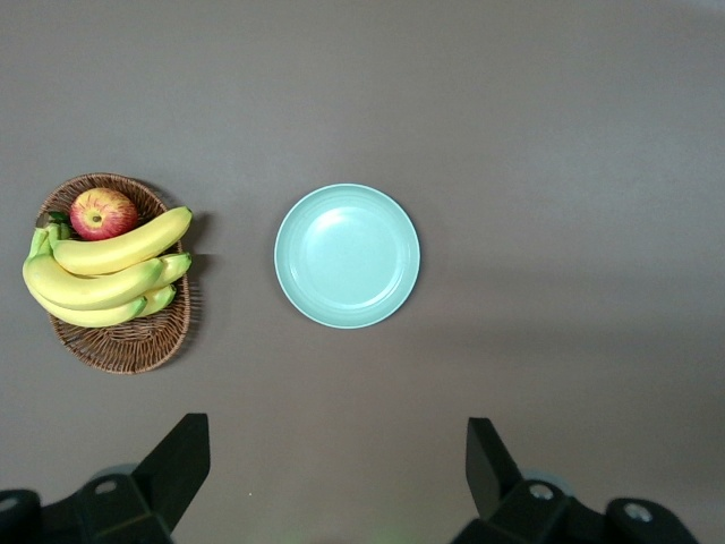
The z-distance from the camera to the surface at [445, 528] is 68.1 centimetres.
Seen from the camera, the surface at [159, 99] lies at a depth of 59.7 centimetres.
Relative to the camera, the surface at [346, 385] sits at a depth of 65.1 centimetres.
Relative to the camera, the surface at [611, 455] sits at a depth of 66.0 centimetres.
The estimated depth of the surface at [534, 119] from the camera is 59.6 centimetres.
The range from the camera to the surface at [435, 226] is 61.7 centimetres.
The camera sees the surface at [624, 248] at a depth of 61.9 centimetres.
